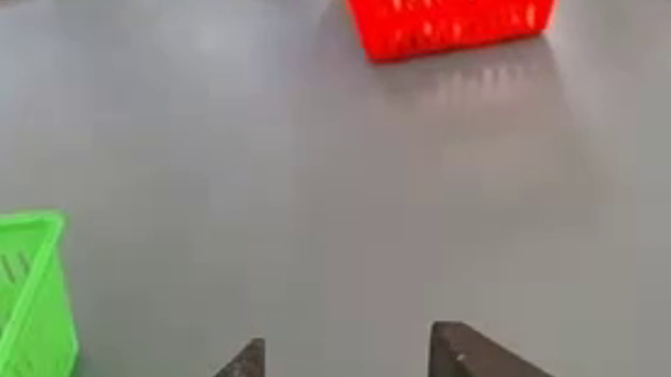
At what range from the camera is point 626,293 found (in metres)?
0.276

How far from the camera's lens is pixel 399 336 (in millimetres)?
273

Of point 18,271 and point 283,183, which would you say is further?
point 283,183

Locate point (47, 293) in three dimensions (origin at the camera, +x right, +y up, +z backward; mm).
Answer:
(-92, -33, -242)

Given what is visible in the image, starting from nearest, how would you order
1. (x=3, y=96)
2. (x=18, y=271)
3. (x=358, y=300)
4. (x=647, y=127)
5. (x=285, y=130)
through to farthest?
(x=18, y=271)
(x=358, y=300)
(x=647, y=127)
(x=285, y=130)
(x=3, y=96)

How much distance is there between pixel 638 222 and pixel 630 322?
0.160ft

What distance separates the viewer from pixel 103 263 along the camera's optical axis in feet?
1.054

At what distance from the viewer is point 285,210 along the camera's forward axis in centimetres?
33.3

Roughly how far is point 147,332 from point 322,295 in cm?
6.7

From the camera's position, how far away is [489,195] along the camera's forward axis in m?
0.324

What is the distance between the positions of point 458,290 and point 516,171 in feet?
0.233

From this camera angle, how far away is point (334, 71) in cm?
41.2

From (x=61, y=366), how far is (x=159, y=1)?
311 millimetres

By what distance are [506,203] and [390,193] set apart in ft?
0.154

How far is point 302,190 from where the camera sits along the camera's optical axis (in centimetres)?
34.2

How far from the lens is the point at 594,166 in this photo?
32.8 centimetres

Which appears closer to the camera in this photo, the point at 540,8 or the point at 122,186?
the point at 122,186

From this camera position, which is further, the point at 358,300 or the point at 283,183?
the point at 283,183

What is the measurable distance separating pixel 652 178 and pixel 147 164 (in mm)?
219

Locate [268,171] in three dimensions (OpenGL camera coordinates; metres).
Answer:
(-0.031, 0.007, -0.354)

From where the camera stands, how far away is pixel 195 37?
0.463 metres

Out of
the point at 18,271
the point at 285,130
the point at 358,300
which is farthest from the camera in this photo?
the point at 285,130

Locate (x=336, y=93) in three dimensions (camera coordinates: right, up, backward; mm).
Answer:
(0, 47, -396)
